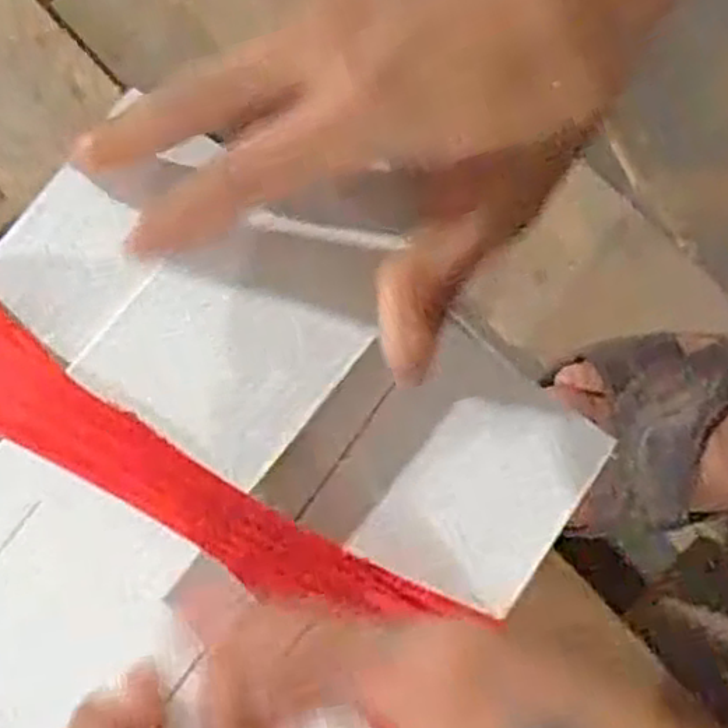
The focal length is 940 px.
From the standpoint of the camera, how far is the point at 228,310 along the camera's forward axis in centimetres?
27.9

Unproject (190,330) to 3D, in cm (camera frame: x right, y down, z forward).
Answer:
(-5.2, -1.0, 27.5)

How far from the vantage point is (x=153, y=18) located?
60.0cm

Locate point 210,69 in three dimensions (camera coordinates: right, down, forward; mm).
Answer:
(-44, -85, 262)

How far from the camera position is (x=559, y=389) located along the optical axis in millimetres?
532

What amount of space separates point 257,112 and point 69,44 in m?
0.387

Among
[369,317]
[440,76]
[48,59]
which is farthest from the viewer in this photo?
[48,59]

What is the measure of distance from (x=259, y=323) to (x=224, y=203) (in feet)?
0.124

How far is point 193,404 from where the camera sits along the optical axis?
0.273m

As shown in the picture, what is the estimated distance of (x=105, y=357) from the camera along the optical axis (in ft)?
0.890

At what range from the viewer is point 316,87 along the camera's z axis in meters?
0.247

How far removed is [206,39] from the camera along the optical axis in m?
0.601

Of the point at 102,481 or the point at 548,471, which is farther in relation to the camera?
the point at 548,471

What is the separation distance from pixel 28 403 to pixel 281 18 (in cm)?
41.3

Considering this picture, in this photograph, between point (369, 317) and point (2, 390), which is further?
point (369, 317)

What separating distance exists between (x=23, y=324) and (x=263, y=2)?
390mm

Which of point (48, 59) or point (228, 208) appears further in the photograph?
point (48, 59)

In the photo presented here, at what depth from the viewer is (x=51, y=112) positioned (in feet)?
1.878

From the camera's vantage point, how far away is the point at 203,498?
0.269 meters

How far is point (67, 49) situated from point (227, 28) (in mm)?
105

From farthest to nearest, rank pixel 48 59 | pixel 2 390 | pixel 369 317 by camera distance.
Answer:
pixel 48 59, pixel 369 317, pixel 2 390

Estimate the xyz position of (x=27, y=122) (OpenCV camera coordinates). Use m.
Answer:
(-0.215, -0.155, 0.568)

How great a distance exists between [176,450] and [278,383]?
0.036 m
